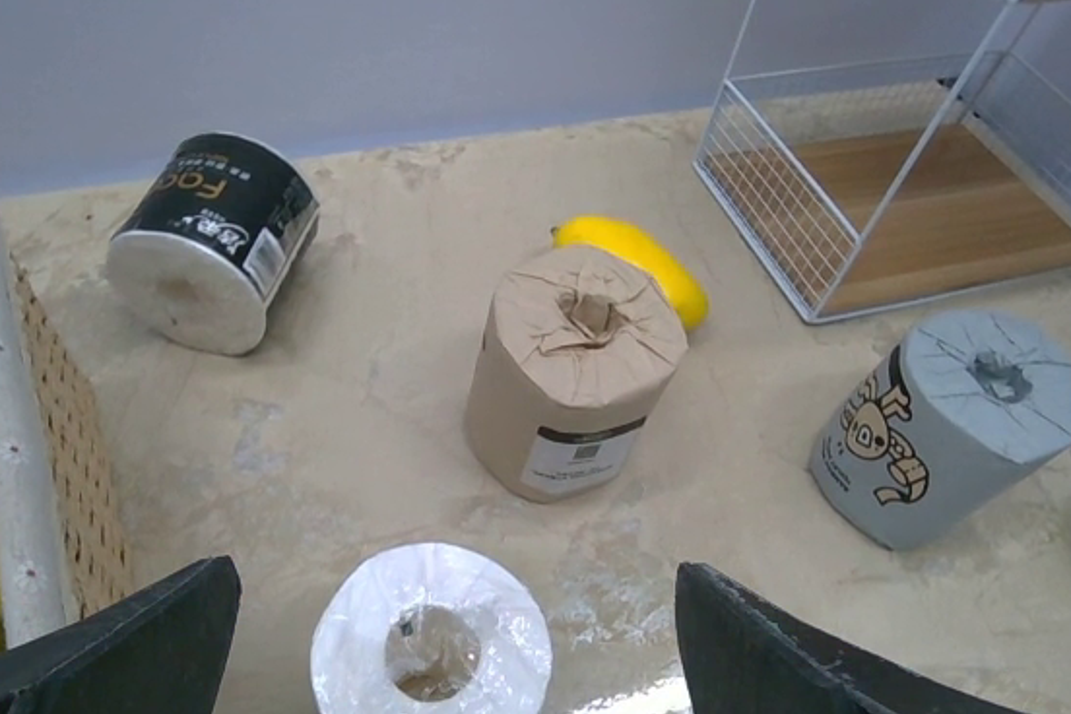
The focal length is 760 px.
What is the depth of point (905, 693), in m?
0.084
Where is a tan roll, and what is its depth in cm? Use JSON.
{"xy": [584, 342], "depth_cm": 39.0}
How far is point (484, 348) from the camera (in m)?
0.418
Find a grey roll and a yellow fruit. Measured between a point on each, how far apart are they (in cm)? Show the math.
Grey roll: at (976, 400), depth ≈ 40.1 cm
Yellow fruit: at (691, 299), depth ≈ 52.1 cm
Offset across the image ≈ 14.5 cm
Depth offset = 52.1 - 40.1 = 12.0 cm
Straight-line distance = √(offset across the image² + depth offset²) = √(14.5² + 12.0²) = 18.8 cm
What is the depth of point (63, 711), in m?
0.086
